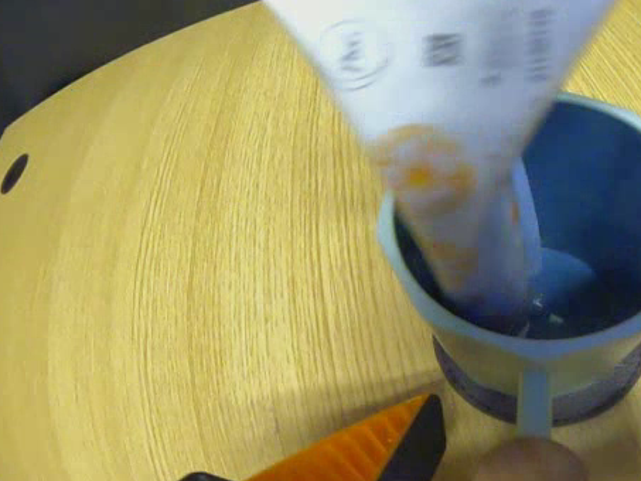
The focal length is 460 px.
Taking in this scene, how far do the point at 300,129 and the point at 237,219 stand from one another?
0.283 ft

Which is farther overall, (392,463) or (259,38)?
(259,38)

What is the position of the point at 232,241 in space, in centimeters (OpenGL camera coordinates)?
(-6.1, -0.1, -30.5)

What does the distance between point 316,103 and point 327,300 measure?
173mm

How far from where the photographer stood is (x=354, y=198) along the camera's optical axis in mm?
277

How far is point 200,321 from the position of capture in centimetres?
28.5

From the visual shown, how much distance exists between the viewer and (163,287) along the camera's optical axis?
0.31 meters

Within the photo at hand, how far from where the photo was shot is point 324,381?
0.23m

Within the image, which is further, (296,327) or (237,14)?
(237,14)

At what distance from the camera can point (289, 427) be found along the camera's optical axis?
229 millimetres

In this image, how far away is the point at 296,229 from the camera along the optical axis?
0.942 ft

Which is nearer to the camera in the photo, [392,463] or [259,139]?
[392,463]

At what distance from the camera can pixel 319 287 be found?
26.1 centimetres

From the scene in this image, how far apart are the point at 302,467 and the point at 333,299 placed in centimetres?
14.2

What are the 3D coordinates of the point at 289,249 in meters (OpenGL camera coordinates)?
(-0.020, -0.006, -0.282)

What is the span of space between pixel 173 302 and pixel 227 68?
0.818 feet

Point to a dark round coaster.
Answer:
(490, 395)

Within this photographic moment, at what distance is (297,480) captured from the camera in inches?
4.34
